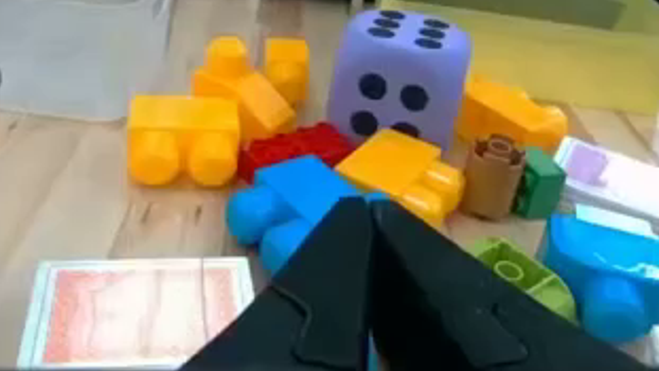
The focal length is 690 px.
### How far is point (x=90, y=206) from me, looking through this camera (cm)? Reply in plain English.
The camera is 35.5 cm from point (x=90, y=206).

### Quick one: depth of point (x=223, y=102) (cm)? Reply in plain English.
Close to 41.0 cm.

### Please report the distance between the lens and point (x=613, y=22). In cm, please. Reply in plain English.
Somewhere near 69.9 cm.

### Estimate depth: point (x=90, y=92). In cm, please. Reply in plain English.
Estimated at 42.9 cm.

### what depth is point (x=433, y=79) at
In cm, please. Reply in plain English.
Point (x=433, y=79) sits about 40.3 cm away.

